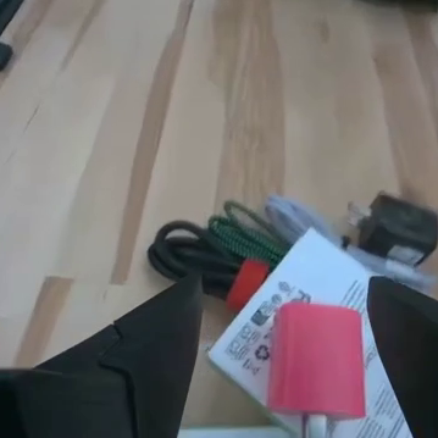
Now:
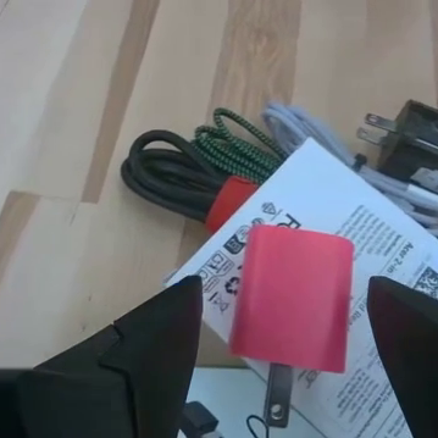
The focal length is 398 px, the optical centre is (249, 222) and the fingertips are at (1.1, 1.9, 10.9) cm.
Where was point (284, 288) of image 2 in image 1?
[314, 351]
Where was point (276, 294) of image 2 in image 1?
[304, 356]
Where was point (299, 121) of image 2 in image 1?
[294, 210]
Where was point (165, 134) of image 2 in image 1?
[185, 224]
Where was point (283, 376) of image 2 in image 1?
[314, 425]
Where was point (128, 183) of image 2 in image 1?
[156, 267]
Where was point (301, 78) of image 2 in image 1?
[291, 172]
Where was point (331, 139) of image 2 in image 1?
[322, 225]
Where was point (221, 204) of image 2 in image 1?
[241, 283]
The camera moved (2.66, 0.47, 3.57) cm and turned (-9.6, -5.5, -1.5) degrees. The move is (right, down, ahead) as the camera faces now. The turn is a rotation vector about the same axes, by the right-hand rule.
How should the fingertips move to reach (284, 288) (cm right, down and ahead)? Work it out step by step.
In image 1: (314, 351)
Lens distortion: small
With the camera's turn undone = (314, 351) rotated by (9.6, 5.5, 1.5) degrees = (348, 284)
Disparity in x = 348 − 284 = 64 px
Pixels from centre = 348 − 249 = 99 px
Depth = (focal length × move right − pixels from centre × move ahead) ÷ disparity = (398 × 2.66 − 99 × 3.57) ÷ 64 = (1058.68 − 353.43) ÷ 64 = 705.25 ÷ 64 = 11.0 cm
Right of the camera = (x − centre x) × depth ÷ focal length = (284 − 249) × 11.0 ÷ 398 = 1.0 cm
Down from the camera = (y − centre y) × depth ÷ focal length = (288 − 222) × 11.0 ÷ 398 = 1.8 cm
From the fingertips = (right, down, depth) − fingertips = (1.0, 1.8, 11.0) − (1.1, 1.9, 10.9) = (-0.1, -0.1, 0.1) cm
Between the fingers? yes
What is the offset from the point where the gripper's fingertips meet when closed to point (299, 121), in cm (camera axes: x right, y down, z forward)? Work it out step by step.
In image 1: (294, 210)
Lens distortion: small
With the camera's turn undone = (294, 210) rotated by (9.6, 5.5, 1.5) degrees = (336, 143)
Disparity in x = 336 − 299 = 37 px
Pixels from centre = 336 − 249 = 87 px
Depth = (focal length × move right − pixels from centre × move ahead) ÷ disparity = (398 × 2.66 − 87 × 3.57) ÷ 37 = (1058.68 − 310.59) ÷ 37 = 748.09 ÷ 37 = 20.2 cm
Right of the camera = (x − centre x) × depth ÷ focal length = (299 − 249) × 20.2 ÷ 398 = 2.5 cm
Down from the camera = (y − centre y) × depth ÷ focal length = (121 − 222) × 20.2 ÷ 398 = -5.1 cm
From the fingertips = (right, down, depth) − fingertips = (2.5, -5.1, 20.2) − (1.1, 1.9, 10.9) = (1.4, -7.0, 9.3) cm
Between the fingers? no
